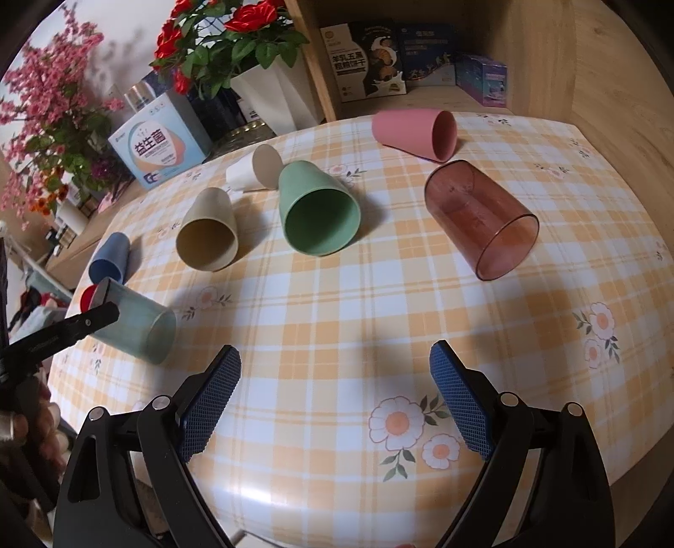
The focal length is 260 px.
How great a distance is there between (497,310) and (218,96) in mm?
797

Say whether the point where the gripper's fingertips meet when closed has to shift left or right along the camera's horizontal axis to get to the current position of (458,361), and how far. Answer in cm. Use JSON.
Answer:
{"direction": "right", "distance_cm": 4.9}

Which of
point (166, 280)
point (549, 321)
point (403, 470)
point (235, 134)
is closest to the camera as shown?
point (403, 470)

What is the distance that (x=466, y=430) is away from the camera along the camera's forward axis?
0.071 metres

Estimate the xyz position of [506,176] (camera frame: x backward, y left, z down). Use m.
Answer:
(-0.258, -0.222, -0.131)

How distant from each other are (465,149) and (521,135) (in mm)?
147

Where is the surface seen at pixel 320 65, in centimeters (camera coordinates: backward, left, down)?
(-34.3, 2.0, -37.6)

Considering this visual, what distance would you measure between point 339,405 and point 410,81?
770mm

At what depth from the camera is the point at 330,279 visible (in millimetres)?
239

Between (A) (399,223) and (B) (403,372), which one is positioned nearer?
(B) (403,372)

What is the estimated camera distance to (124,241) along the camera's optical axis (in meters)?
0.367

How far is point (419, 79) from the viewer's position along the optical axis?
0.533 metres

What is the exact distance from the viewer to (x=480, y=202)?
16.6cm

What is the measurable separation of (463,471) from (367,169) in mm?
343

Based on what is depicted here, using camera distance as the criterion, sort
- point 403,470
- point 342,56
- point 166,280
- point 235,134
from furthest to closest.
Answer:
1. point 235,134
2. point 342,56
3. point 166,280
4. point 403,470

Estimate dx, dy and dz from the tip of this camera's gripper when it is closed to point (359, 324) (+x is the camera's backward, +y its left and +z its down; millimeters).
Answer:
(-78, -21, -1)

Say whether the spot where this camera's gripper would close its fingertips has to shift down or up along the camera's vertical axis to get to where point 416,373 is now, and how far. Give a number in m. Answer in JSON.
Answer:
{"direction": "down", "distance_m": 0.031}

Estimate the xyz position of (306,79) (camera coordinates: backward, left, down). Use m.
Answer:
(-0.388, 0.049, -0.384)

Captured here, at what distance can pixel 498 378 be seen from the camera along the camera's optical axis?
0.152 metres

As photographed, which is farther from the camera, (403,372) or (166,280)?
(166,280)

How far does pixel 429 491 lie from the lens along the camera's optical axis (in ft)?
0.403

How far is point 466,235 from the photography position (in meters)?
0.177

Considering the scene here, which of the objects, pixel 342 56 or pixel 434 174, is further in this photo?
pixel 342 56

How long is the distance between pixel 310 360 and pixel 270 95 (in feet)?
1.515

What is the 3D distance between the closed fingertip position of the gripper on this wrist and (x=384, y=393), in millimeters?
72

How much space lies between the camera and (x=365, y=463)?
0.146 m

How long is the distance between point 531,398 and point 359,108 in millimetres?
629
